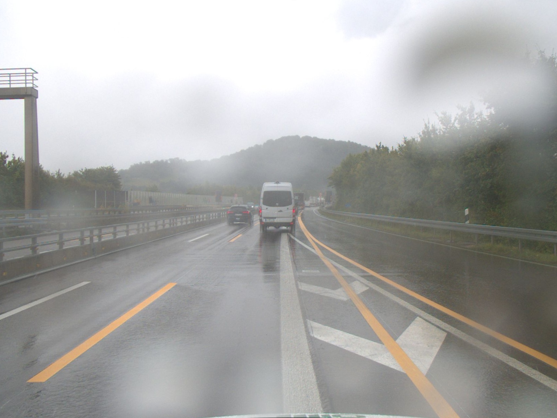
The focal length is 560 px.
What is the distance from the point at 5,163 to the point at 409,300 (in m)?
81.6

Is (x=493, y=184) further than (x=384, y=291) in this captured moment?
Yes

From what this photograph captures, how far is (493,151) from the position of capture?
88.6ft

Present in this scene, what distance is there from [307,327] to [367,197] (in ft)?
177

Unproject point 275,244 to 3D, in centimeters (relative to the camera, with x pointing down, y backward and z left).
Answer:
(181, -2994, 13)

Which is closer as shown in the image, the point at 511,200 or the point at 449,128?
the point at 511,200

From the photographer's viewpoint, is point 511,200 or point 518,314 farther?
point 511,200

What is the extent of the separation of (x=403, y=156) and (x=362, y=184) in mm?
21067

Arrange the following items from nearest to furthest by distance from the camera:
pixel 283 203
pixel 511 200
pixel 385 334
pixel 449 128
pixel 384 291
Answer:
pixel 385 334 → pixel 384 291 → pixel 511 200 → pixel 283 203 → pixel 449 128

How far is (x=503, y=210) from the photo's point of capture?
25831 millimetres

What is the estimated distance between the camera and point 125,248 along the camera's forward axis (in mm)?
18855

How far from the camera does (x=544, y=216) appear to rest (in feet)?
73.5

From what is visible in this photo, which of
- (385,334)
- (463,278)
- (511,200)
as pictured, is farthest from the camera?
(511,200)

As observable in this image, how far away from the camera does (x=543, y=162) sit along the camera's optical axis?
2275 centimetres

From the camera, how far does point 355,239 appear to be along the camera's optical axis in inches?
2019

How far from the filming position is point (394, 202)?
47.6 metres

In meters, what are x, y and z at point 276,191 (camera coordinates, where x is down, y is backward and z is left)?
(-0.90, -29.93, 0.09)

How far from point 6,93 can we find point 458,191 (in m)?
26.0

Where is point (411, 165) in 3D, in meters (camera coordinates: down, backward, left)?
(-3.14, -42.64, -10.14)

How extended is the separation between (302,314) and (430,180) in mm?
32334

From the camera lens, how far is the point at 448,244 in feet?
70.6

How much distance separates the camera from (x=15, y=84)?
3144 cm

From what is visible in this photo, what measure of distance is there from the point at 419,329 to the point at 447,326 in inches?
19.3
